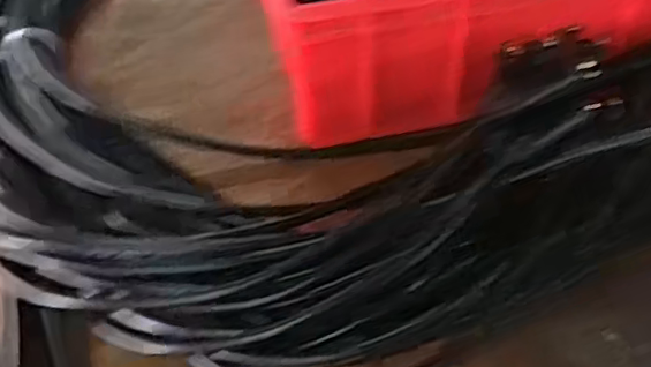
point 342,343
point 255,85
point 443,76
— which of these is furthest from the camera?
point 255,85

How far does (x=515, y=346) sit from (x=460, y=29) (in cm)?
22.2

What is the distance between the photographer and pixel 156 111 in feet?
2.049

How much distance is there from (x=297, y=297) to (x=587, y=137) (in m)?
0.227

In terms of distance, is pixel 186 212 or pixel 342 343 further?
pixel 186 212

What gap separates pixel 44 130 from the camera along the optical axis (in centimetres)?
56.2

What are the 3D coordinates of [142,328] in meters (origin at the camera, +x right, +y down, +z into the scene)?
(-0.116, 0.092, 0.477)

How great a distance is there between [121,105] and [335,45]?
0.240 meters

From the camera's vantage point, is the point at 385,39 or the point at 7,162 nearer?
the point at 385,39

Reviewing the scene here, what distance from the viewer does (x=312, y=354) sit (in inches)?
18.15

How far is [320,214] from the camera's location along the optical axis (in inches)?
19.24

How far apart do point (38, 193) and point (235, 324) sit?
0.594 ft

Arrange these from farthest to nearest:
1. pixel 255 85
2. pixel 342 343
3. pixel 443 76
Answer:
1. pixel 255 85
2. pixel 443 76
3. pixel 342 343

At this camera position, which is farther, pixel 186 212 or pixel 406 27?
pixel 186 212

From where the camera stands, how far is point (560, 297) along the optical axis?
452 millimetres

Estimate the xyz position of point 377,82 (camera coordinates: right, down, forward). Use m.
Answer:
(0.040, -0.076, 0.527)

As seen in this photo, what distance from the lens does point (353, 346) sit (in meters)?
0.458

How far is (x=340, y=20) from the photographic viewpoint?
18.56 inches

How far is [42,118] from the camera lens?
1.868ft

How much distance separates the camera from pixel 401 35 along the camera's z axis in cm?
48.8

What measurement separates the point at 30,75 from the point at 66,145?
0.085 meters

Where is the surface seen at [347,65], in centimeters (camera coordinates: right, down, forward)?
(1.7, -8.6, 50.7)

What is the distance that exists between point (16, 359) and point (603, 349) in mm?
368
